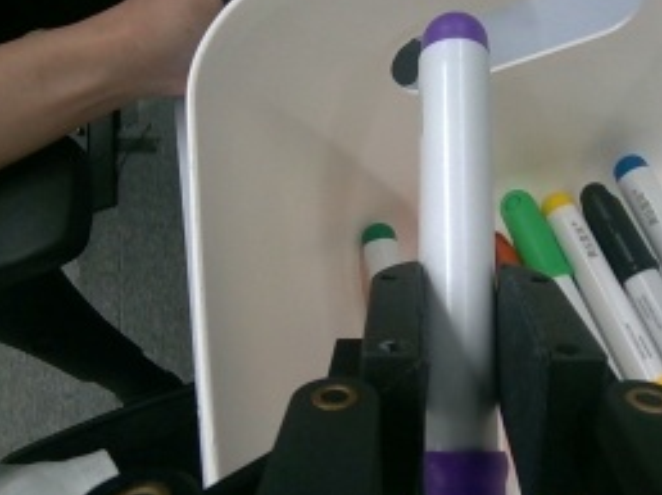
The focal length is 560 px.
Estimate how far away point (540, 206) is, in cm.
24.8
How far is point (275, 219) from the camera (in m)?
0.158
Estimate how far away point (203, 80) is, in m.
0.135
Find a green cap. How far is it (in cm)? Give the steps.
Position in the image: (529, 226)
Endpoints: (514, 245), (551, 227)
Apparent size = √((551 − 514)² + (245 − 227)²) = 41 px
Real size ≈ 1.8 cm
Distance = focal length × real size / apparent size = 560 × 1.8 / 41 = 24.6 cm
